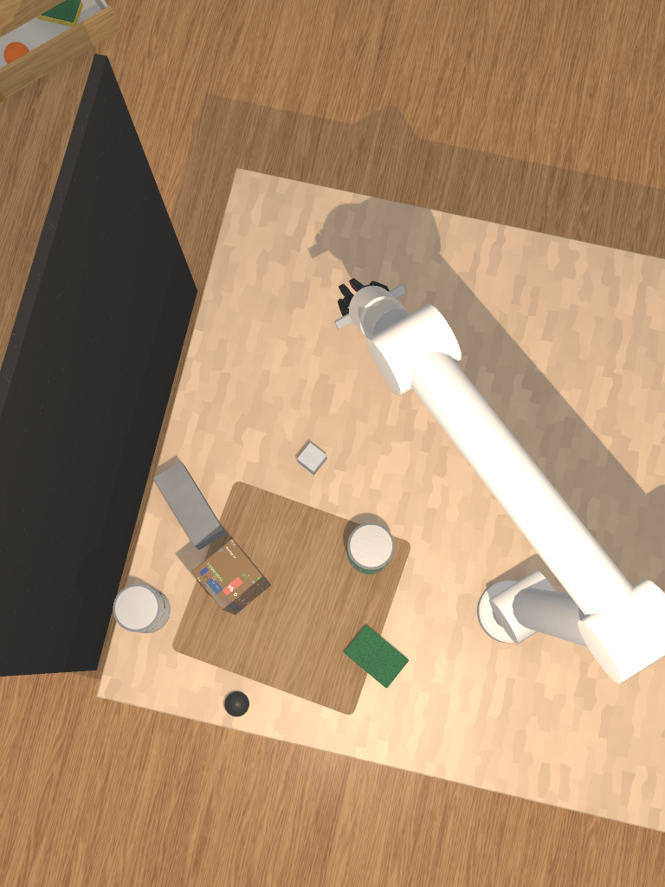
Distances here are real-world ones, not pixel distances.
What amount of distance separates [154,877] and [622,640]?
1737 mm

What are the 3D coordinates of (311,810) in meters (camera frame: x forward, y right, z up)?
(2.479, -0.049, -0.847)

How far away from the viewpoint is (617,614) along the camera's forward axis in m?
1.087

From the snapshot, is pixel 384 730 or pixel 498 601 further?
pixel 384 730

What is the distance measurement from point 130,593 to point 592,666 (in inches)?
29.66

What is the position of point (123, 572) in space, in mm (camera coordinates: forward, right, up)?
(2587, -504, -312)

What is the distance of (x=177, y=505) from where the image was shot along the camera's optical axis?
1.741m

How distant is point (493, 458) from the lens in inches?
45.81

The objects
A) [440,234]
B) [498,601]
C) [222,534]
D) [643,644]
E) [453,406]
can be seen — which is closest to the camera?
[643,644]

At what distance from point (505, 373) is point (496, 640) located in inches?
17.78

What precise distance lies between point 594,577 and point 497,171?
1882 millimetres

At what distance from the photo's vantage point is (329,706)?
1735 mm

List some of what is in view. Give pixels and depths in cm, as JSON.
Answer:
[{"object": "ball", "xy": [236, 703], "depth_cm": 170.0}]

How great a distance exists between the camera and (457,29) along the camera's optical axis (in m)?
2.861

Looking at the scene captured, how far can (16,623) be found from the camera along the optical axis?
1.836 meters

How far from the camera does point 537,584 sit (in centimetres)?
155.4

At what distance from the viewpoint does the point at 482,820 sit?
2473 millimetres

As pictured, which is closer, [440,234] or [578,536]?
[578,536]
